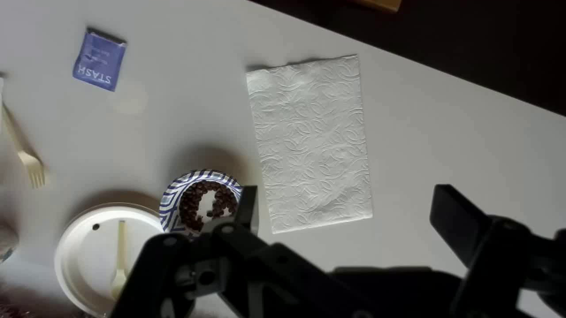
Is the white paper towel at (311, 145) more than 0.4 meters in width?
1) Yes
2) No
2
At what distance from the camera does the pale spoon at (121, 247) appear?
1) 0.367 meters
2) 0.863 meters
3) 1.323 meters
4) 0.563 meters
4
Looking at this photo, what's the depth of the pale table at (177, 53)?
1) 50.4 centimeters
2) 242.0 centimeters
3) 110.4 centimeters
1
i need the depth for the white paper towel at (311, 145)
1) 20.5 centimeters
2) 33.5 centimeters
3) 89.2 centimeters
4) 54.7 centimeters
4
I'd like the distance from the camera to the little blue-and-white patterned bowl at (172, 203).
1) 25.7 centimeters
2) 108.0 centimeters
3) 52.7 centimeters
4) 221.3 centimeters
3
